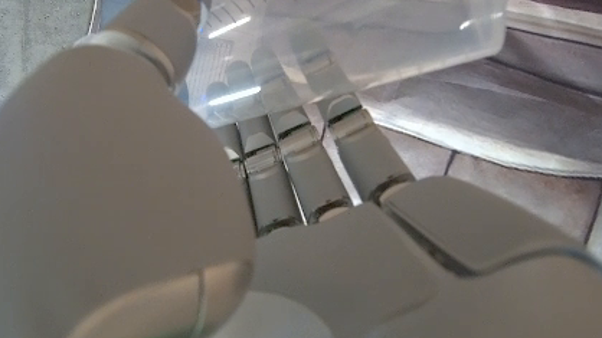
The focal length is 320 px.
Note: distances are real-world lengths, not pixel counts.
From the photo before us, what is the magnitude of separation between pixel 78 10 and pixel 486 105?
3.056 feet

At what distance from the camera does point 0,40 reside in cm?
63.8

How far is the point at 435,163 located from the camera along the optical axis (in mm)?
505

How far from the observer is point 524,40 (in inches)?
18.34

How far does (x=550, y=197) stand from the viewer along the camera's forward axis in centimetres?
46.6

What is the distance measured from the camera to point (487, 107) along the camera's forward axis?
0.47m

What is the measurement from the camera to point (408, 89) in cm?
49.2

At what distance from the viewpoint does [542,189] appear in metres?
0.47

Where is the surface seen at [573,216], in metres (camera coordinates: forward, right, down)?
(0.461, 0.337, 0.053)

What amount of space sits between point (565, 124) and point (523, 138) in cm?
4.8

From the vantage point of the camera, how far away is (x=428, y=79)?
483 millimetres

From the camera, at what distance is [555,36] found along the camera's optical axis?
45.7cm

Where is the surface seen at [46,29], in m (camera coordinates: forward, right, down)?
(0.713, -0.637, -0.322)

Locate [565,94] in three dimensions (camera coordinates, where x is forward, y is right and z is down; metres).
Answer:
(0.464, 0.334, -0.090)

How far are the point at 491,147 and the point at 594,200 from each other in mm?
123
